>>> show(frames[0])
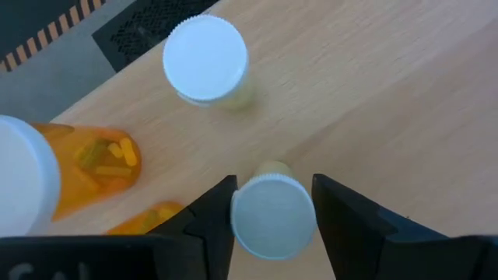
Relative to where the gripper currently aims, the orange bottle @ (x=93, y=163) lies 8 centimeters to the left and 1 centimeter up.
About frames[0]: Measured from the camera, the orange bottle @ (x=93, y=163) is 11 centimeters away.
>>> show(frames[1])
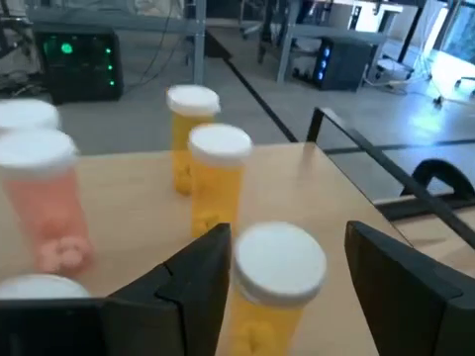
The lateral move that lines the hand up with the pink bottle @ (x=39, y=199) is 9 centimeters to the left.
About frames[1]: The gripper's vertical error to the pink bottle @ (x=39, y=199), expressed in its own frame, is 1 centimeter up.
